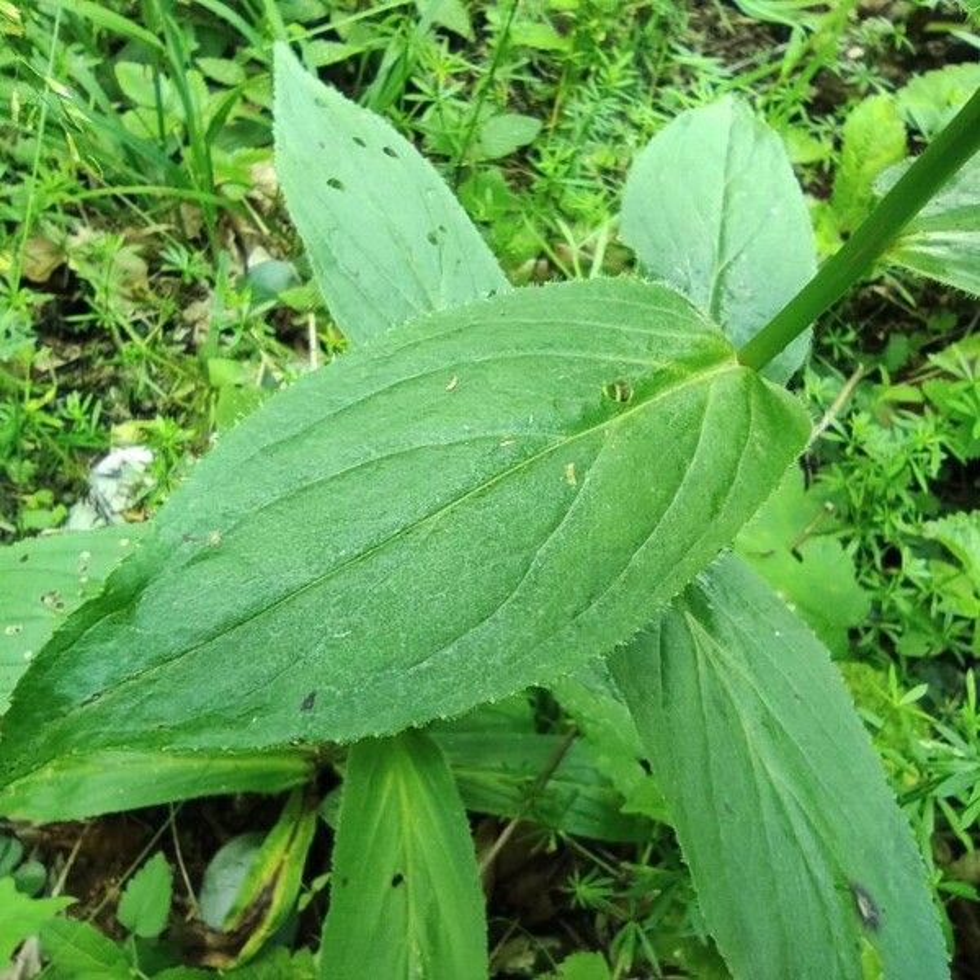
In this image, the depth of the large green leaf near (371, 209) is roughly 45.7 cm.
The estimated distance from the broad green leaf near (778, 789) to the leaf midrib near (397, 534) is 12.1 cm.
From the lens, the point at (345, 182) is about 45.7 cm away.
The Euclidean distance from the point at (827, 837) to the large green leaf near (371, 209) measures 19.9 cm.
The leaf midrib near (397, 534) and the point at (105, 841) differ in depth, and the closer of them is the leaf midrib near (397, 534).
The distance between the lens and the broad green leaf near (778, 789) is 40.5 cm.
